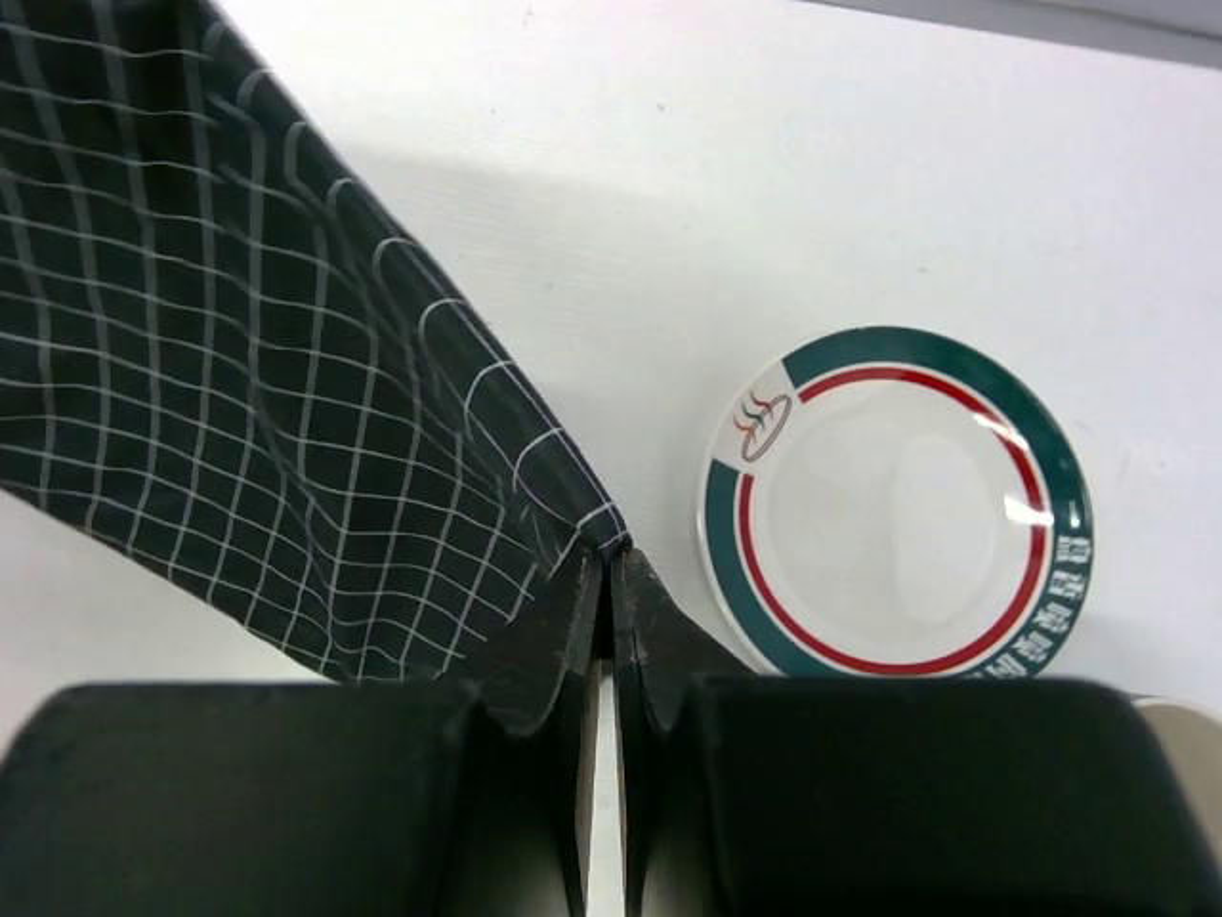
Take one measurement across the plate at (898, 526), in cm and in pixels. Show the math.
Real size ≈ 19.9 cm
Edges: (702, 498), (1089, 504)
Size in pixels = sqrt((1089 - 702)^2 + (504 - 498)^2) = 387 px
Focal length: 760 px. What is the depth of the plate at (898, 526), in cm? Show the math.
Distance = focal length * real size / size in pixels = 760 * 19.9 / 387 = 39.1 cm
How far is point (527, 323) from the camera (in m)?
0.412
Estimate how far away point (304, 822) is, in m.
0.031
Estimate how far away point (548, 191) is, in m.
0.428
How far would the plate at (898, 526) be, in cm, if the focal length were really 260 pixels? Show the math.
Distance = focal length * real size / size in pixels = 260 * 19.9 / 387 = 13.4 cm
